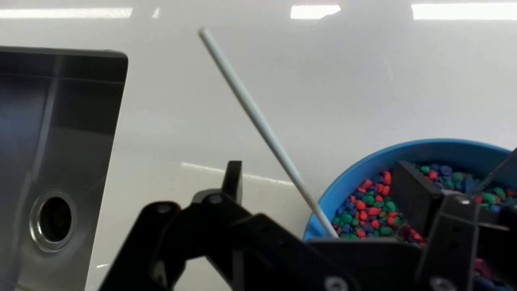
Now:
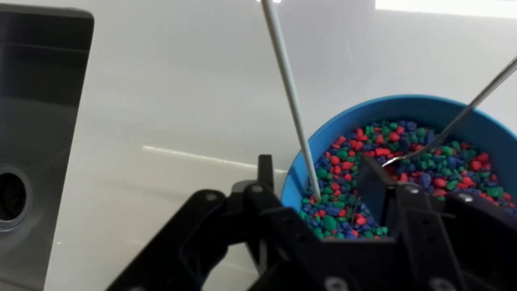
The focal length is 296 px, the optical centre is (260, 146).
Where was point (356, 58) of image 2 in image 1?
[384, 92]
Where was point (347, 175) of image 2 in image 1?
[374, 221]
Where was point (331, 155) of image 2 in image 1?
[356, 199]
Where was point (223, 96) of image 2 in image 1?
[246, 132]
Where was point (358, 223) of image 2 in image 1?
hidden
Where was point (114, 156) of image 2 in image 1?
[144, 190]
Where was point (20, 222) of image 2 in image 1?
[66, 243]
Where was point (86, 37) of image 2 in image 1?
[124, 72]
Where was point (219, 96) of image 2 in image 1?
[243, 132]
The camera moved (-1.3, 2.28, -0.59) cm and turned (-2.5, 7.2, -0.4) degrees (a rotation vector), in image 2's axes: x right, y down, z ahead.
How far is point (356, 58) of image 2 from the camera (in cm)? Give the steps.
In image 1: (384, 92)
Lens distortion: small
Corrected for the turn = (384, 92) rotated by (2.5, -7.2, 0.4) degrees = (344, 82)
Disparity in y = 82 - 58 = 24 px
Pixels from centre = 82 - 146 = -64 px
Depth = (focal length * move down - pixels from centre * move ahead) / disparity = (296 * 2.28 - (-64) * (-0.59)) / 24 = (674.88 - 37.76) / 24 = 637.12 / 24 = 26.5 cm
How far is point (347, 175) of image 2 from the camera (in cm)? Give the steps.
In image 1: (374, 221)
Lens distortion: small
Corrected for the turn = (374, 221) rotated by (2.5, -7.2, 0.4) degrees = (332, 205)
Disparity in y = 205 - 175 = 30 px
Pixels from centre = 205 - 146 = 59 px
Depth = (focal length * move down - pixels from centre * move ahead) / disparity = (296 * 2.28 - 59 * (-0.59)) / 30 = (674.88 - (-34.81)) / 30 = 709.69 / 30 = 23.7 cm
